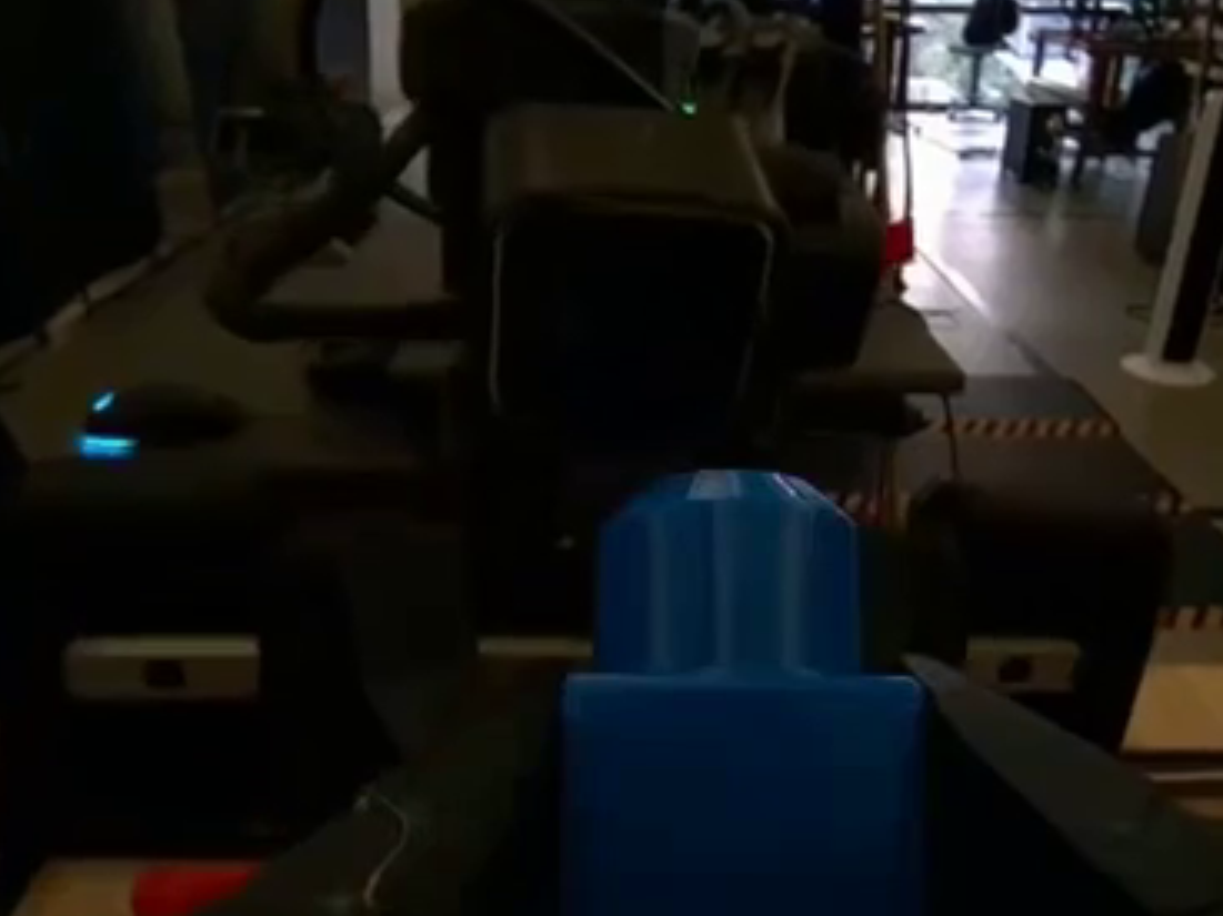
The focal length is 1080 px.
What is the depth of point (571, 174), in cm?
15.9
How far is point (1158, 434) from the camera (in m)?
3.269
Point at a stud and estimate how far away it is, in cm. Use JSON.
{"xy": [718, 581], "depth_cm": 9.2}
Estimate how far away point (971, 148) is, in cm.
554.8
